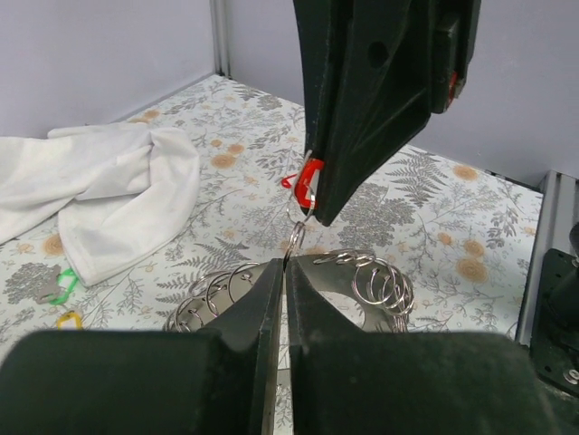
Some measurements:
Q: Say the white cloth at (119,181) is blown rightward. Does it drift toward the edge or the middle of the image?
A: the middle
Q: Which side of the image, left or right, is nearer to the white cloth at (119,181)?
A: left
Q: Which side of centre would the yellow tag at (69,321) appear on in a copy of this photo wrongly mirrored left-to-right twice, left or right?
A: left
